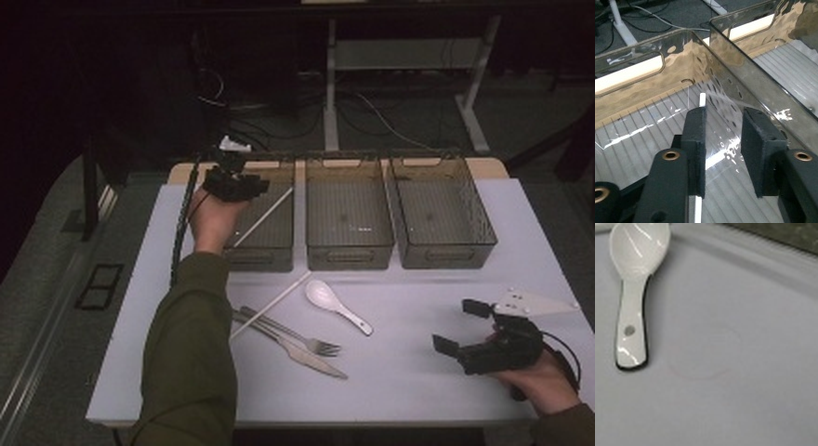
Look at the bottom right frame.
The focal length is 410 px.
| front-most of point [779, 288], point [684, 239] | Point [779, 288]. |
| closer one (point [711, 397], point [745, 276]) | Point [711, 397]. |
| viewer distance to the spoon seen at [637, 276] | 0.255 meters. |
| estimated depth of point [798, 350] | 0.196 meters. |
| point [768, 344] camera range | 0.203 meters. |
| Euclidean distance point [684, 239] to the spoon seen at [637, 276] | 0.059 meters. |
